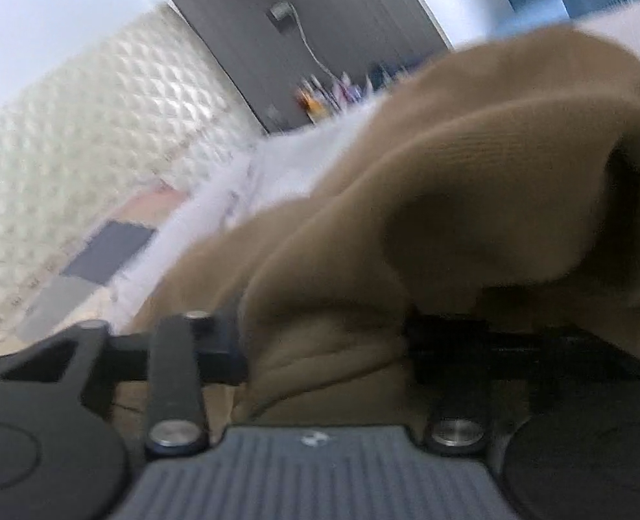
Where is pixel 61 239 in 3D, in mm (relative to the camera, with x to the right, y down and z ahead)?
(-594, -29, 996)

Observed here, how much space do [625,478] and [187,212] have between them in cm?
85.5

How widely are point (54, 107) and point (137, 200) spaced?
1.036 feet

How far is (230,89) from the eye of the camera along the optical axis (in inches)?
53.56

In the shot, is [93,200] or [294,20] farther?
[294,20]

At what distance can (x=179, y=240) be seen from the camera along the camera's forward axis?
31.16 inches

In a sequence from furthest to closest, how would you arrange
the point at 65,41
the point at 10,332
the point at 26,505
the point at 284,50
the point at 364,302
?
the point at 284,50 > the point at 65,41 > the point at 10,332 > the point at 364,302 > the point at 26,505

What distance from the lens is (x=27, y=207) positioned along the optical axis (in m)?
0.950

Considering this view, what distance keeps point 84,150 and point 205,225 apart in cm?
47.6

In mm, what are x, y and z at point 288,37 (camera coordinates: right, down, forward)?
(-112, -781, 1573)

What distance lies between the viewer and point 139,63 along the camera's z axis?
1.172 meters

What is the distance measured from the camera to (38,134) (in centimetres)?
97.7

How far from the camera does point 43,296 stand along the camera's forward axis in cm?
92.6

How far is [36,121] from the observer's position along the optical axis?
975 mm

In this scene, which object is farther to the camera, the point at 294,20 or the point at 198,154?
the point at 294,20

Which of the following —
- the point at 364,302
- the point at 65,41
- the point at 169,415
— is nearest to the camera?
the point at 169,415

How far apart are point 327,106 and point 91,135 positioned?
73.4cm

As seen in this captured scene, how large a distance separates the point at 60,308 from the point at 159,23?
86.6 cm

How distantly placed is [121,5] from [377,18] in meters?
0.846

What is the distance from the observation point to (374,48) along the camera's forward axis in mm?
1547

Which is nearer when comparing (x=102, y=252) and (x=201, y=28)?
(x=102, y=252)

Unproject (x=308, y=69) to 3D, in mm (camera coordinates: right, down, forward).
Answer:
(-42, -675, 1614)

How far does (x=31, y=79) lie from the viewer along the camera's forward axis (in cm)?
106.1
